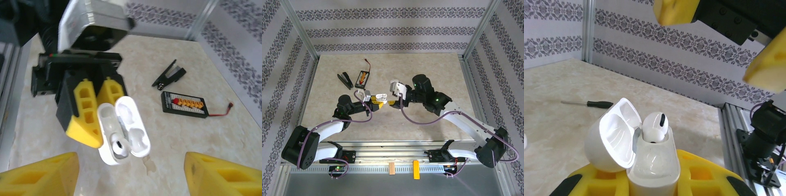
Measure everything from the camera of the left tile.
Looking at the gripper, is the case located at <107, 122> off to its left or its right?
Left
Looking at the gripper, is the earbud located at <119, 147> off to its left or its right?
Left
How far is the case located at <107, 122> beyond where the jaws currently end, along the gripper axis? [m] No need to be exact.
0.06 m
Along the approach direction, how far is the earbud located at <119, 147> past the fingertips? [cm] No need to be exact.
4 cm
